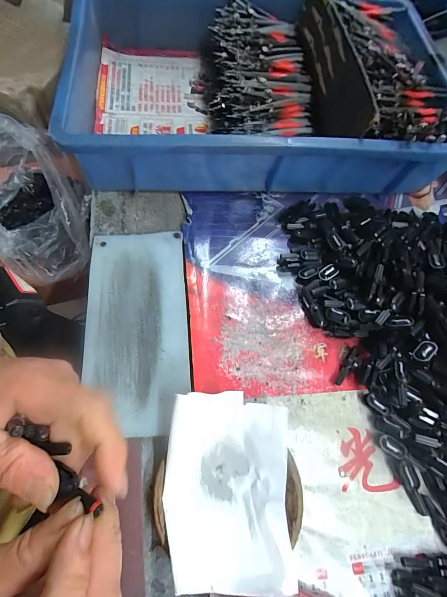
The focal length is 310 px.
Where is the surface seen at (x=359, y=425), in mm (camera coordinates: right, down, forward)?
(120, 114, 283)

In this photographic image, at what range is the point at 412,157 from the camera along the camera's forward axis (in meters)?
0.330

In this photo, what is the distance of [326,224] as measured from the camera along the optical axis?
35.3cm

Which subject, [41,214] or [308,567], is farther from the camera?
[41,214]

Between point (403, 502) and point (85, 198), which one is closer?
point (403, 502)

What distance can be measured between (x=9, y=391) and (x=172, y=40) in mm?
541

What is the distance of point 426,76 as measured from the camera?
1.316 ft

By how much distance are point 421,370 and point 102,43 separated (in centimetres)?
56.6

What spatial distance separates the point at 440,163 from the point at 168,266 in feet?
1.004

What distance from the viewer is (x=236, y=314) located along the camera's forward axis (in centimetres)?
30.5

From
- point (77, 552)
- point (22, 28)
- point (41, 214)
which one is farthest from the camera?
point (22, 28)

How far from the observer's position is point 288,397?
28.1 cm

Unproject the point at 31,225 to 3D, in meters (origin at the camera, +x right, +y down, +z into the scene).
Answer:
(-0.310, -0.117, 0.464)

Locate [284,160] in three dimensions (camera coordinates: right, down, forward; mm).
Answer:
(59, -138, 319)

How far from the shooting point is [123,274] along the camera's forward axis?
0.296 meters

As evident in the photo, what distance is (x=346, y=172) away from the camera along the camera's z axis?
0.348m

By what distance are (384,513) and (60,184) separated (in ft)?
1.681

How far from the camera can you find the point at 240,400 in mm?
245

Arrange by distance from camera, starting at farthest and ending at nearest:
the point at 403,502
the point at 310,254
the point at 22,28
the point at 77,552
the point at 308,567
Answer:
the point at 22,28
the point at 310,254
the point at 403,502
the point at 308,567
the point at 77,552

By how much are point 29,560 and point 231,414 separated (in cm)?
15.2

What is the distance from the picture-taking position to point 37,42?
91.6cm

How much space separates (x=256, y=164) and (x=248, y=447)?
269 millimetres
